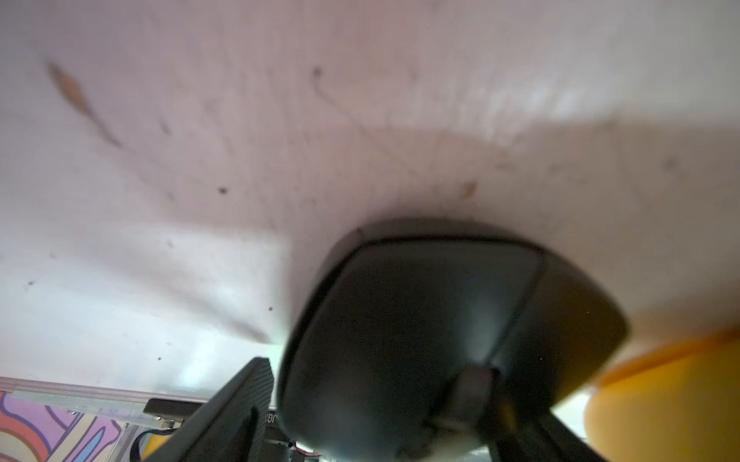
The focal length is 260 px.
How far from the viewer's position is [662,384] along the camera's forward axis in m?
0.076

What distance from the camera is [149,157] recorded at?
4.1cm

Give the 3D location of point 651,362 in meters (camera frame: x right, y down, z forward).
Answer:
(0.089, 0.040, 0.082)

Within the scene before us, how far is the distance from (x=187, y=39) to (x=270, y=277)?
48mm

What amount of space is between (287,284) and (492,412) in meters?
0.058

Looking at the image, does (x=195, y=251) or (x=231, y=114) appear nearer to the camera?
(x=231, y=114)

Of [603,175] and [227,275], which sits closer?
[603,175]

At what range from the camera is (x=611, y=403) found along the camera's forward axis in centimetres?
9.2

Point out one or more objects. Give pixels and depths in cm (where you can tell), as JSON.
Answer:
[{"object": "mouse", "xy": [440, 320]}, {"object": "box wall", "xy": [660, 399], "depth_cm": 7.5}]

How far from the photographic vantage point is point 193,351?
118mm

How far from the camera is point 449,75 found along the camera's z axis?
29 mm

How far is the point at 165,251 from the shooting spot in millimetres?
60

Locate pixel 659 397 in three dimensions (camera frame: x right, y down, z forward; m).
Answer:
(0.085, 0.047, 0.076)

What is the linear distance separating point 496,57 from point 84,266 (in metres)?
0.102

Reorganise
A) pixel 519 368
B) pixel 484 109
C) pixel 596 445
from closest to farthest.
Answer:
pixel 484 109 < pixel 519 368 < pixel 596 445

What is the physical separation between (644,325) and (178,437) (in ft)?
0.389

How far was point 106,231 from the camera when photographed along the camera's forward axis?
0.056 metres

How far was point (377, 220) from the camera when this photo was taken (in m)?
0.047
